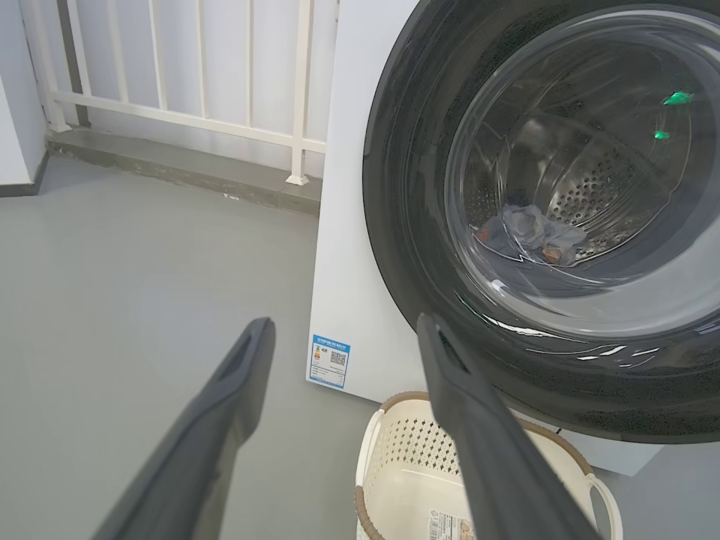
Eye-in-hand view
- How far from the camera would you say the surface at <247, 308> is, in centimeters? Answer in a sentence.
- The surface at <247, 308> appears at a camera distance of 76.6 centimeters.
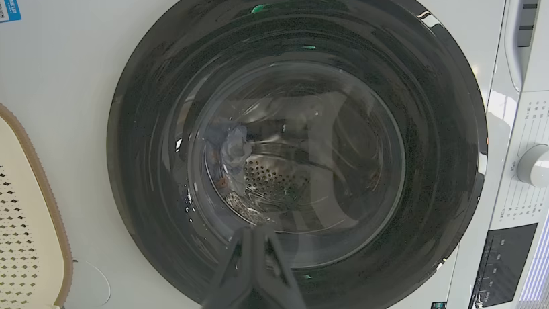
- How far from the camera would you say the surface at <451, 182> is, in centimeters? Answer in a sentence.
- The surface at <451, 182> appears at a camera distance of 38.2 centimeters.
